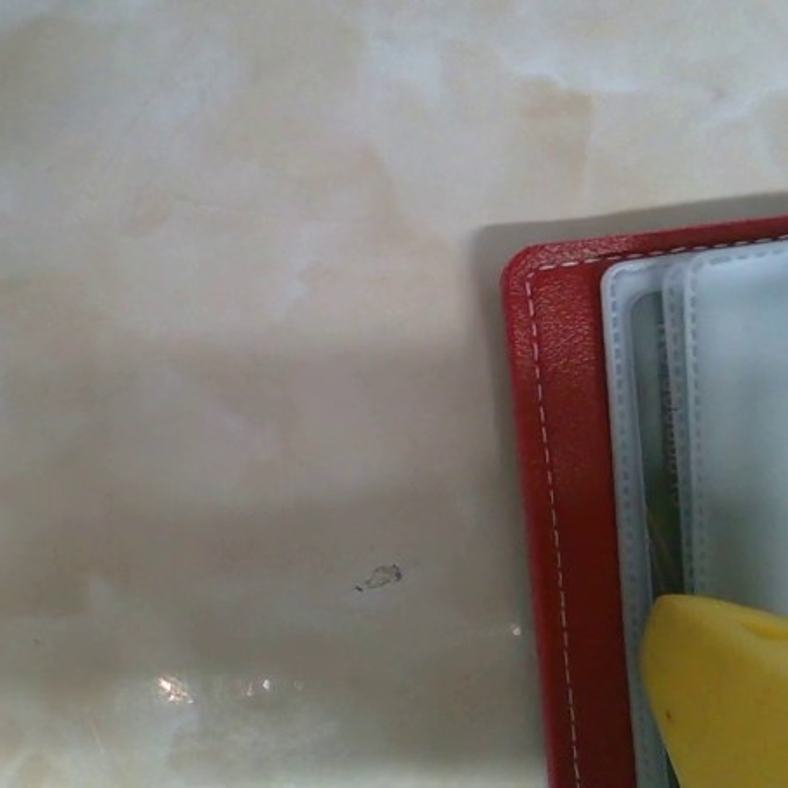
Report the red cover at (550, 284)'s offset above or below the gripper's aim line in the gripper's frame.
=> Up: 41 mm.
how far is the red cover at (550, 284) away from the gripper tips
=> 59 mm.
